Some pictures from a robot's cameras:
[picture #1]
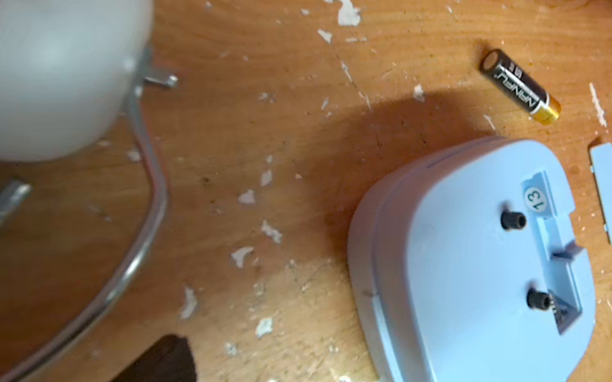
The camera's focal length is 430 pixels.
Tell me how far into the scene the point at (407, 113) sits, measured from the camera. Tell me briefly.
Roughly 0.176 metres from the viewpoint.

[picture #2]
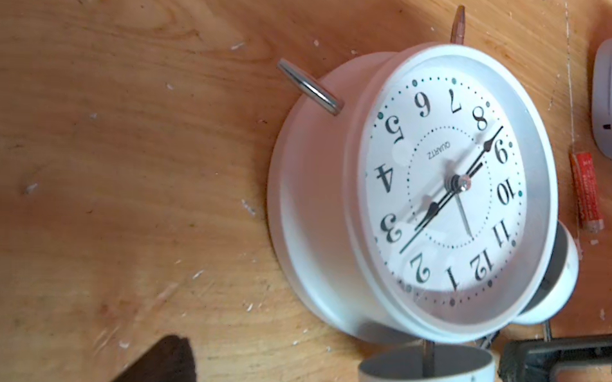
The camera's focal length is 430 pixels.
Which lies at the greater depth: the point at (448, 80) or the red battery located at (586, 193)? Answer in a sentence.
My answer is the red battery located at (586, 193).

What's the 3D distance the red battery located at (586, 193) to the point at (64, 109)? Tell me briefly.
About 0.269 metres.

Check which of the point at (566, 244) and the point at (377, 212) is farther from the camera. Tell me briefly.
the point at (566, 244)

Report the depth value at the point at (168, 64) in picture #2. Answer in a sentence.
It's about 0.166 metres away.

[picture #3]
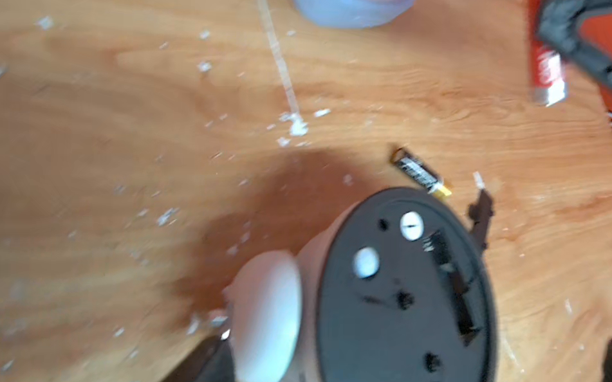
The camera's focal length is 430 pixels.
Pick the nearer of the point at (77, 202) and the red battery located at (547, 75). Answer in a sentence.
The red battery located at (547, 75) is nearer the lens.

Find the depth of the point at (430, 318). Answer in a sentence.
The point at (430, 318) sits about 0.212 metres away.

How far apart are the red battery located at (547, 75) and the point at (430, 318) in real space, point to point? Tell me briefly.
Looks like 0.124 metres.

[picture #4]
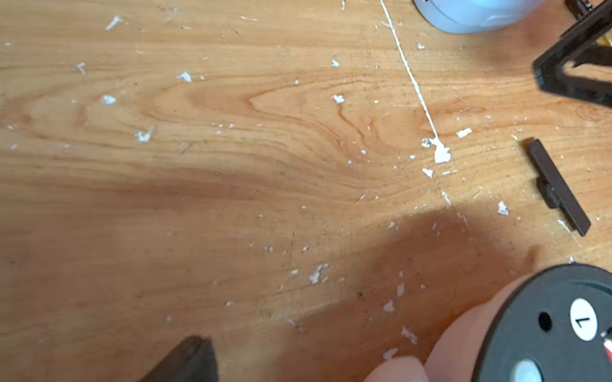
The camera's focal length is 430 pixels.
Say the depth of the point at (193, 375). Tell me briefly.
Maybe 0.103 metres.

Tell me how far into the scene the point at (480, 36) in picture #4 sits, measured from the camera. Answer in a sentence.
The camera is 0.245 metres from the point at (480, 36) in picture #4.

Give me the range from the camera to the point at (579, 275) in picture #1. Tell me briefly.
Looks like 0.161 metres.

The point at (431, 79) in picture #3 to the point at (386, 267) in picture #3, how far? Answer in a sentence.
I'd say 0.194 metres.

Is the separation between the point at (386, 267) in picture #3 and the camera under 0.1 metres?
nope

